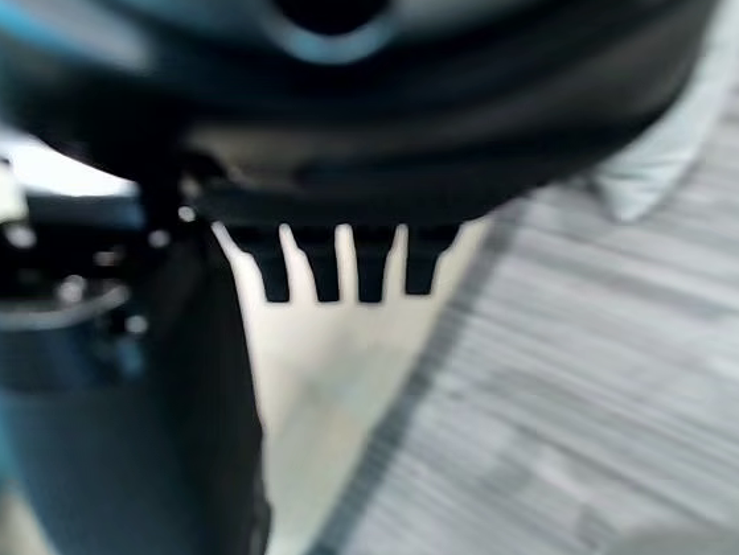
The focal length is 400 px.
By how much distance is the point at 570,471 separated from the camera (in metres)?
0.56

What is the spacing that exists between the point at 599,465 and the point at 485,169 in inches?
25.67

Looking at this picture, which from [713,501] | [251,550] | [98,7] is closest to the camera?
[98,7]

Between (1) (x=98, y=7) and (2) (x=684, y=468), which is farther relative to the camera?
(2) (x=684, y=468)

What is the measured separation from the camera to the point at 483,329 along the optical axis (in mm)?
689

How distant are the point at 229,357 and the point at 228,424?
0.01 m

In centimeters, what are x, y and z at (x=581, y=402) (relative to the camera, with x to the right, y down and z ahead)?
(32.1, 19.0, 59.7)

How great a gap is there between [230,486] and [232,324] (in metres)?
0.03

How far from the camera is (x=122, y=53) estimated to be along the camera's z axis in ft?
0.13

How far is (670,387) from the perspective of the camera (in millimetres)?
566

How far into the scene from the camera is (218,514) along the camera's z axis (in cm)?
7.1

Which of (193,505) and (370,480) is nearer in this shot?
(193,505)

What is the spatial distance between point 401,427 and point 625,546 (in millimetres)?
338

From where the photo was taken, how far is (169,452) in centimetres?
5.9

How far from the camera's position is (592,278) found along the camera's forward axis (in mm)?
662

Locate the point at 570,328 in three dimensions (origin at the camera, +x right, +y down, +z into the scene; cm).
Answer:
(32.5, 8.3, 64.4)

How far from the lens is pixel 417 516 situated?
60.2 cm

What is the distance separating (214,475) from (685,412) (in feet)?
2.25

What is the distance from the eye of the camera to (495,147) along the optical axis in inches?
1.94

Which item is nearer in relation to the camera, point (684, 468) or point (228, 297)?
point (228, 297)

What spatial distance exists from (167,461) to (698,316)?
743 mm

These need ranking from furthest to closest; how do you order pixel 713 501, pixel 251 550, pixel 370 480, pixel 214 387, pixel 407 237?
pixel 370 480
pixel 713 501
pixel 407 237
pixel 251 550
pixel 214 387

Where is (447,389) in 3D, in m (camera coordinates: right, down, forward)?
(0.133, 0.191, 0.669)
